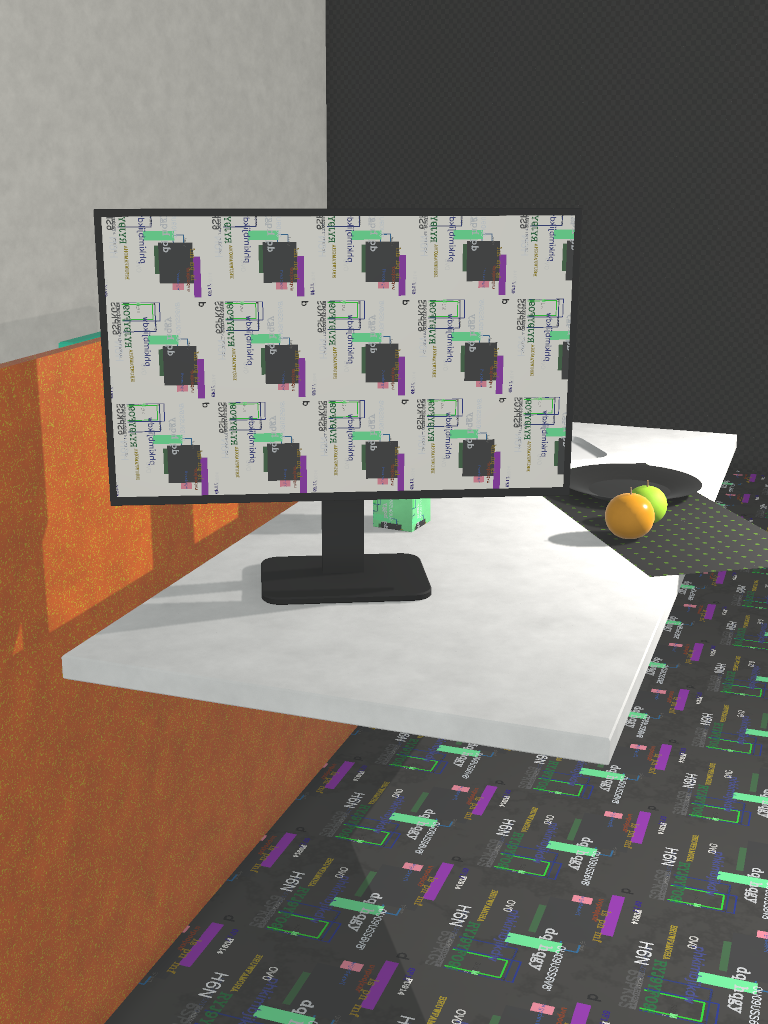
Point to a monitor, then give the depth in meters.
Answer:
[337, 367], 1.647 meters

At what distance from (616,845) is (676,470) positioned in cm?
72.2

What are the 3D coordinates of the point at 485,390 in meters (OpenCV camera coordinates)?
(0.131, -0.157, 1.674)

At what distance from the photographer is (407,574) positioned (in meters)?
1.730

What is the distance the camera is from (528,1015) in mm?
1953

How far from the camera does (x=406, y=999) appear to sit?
6.524 feet

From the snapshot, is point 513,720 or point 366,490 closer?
point 513,720

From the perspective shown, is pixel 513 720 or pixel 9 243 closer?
pixel 513 720

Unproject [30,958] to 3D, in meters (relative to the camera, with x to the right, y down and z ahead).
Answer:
(-0.470, 0.593, 1.725)

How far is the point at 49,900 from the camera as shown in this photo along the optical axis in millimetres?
1755

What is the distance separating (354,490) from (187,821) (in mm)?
748

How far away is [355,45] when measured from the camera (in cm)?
554.8

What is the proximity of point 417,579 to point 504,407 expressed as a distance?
0.252 meters

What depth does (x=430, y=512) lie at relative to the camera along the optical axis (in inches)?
78.67

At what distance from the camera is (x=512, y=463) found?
1706mm

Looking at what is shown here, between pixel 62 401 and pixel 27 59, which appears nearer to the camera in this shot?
pixel 62 401

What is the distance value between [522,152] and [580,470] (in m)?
3.338

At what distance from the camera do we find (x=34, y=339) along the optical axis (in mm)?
4447
